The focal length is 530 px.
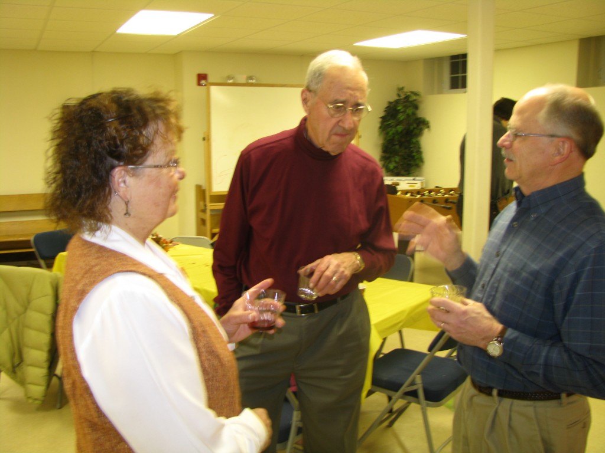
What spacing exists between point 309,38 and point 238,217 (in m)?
4.78

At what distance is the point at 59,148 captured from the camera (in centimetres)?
109

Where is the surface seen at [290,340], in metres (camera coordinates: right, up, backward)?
(-0.04, -0.41, -1.90)

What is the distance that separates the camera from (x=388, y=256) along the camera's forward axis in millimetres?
2104

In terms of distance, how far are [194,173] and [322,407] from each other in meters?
5.83

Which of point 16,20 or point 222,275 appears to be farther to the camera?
point 16,20

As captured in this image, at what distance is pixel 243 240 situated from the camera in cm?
203

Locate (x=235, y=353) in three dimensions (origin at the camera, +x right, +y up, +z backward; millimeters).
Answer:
(-248, -470, -1951)

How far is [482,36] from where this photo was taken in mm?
3953

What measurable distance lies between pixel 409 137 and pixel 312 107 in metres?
7.00

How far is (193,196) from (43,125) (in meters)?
2.11

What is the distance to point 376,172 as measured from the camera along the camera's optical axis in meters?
2.13

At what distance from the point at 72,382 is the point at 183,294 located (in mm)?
260

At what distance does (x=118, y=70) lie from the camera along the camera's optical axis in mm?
7051

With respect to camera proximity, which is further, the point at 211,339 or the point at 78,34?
the point at 78,34

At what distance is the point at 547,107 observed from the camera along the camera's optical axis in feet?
4.95

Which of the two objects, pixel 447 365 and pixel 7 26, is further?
pixel 7 26

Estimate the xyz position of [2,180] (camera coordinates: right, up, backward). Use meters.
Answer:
(-3.81, 0.59, -6.71)

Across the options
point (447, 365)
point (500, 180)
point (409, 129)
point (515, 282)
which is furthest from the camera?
point (409, 129)

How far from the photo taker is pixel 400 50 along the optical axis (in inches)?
299

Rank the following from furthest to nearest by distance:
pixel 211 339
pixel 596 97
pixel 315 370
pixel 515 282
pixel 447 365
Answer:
pixel 596 97, pixel 447 365, pixel 315 370, pixel 515 282, pixel 211 339

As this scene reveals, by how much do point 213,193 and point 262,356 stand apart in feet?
17.0

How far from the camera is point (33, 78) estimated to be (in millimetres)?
6672
